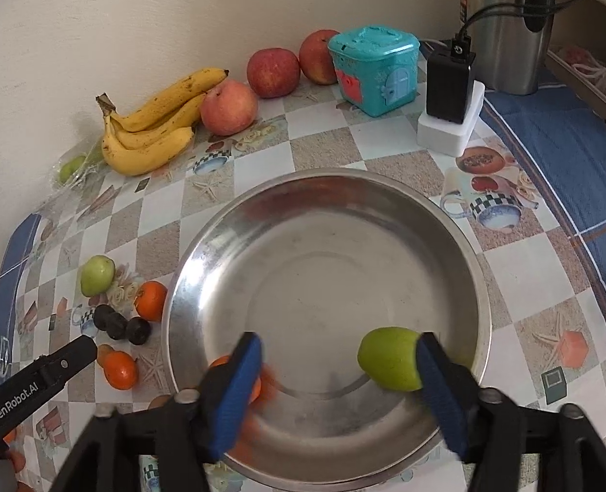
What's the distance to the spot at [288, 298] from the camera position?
About 23.3cm
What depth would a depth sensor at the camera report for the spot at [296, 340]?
About 21.5cm
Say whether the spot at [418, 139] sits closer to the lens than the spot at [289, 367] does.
Nope
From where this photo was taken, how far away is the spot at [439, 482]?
About 13.5cm
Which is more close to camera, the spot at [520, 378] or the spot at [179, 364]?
The spot at [520, 378]
